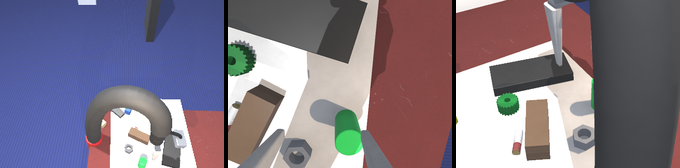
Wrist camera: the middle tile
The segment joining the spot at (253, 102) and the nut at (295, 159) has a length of 12.3 cm.
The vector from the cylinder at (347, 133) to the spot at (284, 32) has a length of 15.1 cm.
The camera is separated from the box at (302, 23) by 20.4 cm.
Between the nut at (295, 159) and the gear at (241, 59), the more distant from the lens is the nut.
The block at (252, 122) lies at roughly 21.7 cm from the camera.
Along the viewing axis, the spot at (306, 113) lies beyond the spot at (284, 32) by 5.2 cm.
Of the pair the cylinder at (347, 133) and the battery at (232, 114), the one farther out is the battery.
